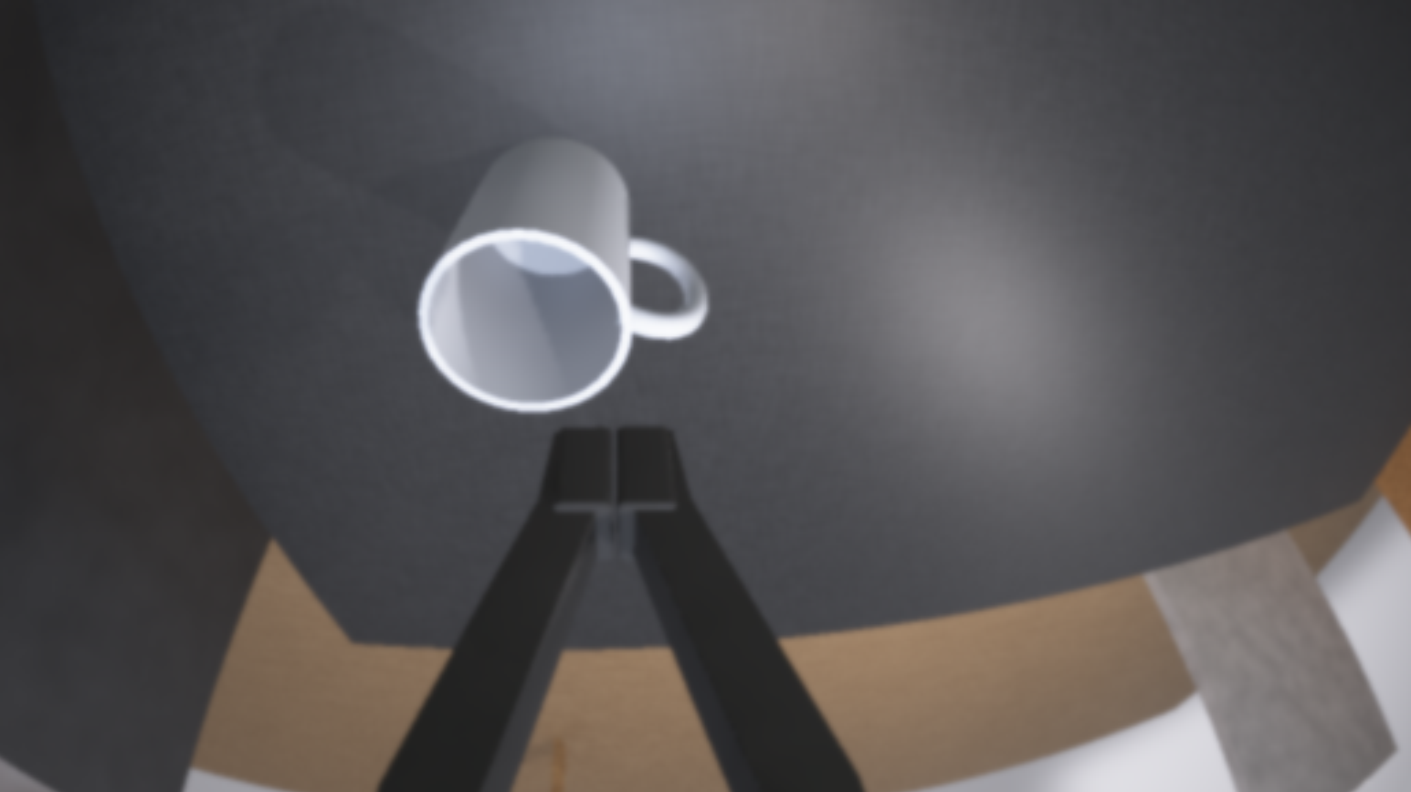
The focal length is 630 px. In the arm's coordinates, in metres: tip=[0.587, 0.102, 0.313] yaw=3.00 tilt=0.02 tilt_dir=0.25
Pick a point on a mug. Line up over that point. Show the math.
Mug: at (541, 294)
Where the gripper would land: (619, 149)
Offset right in the image ≈ -0.040 m
Offset up in the image ≈ -0.070 m
Image right, in the arm's axes = (cos(yaw), sin(yaw)) = (cos(3.00), sin(3.00)) = (-0.990, 0.141)
Image up, in the arm's axes = (-sin(yaw), cos(yaw)) = (-0.141, -0.990)
Move = offset right * image right + offset up * image up = -0.040 * (-0.990, 0.141) + (-0.070) * (-0.141, -0.990) = (0.049, 0.064) m
New position = tip + move = (0.587, 0.102) + (0.049, 0.064) = (0.636, 0.166) m
Distance to move = sqrt(0.049^2 + 0.064^2) = 0.081 m
Lined up to begin with (within 0.02 m)? 0.081 >= 0.02, so no
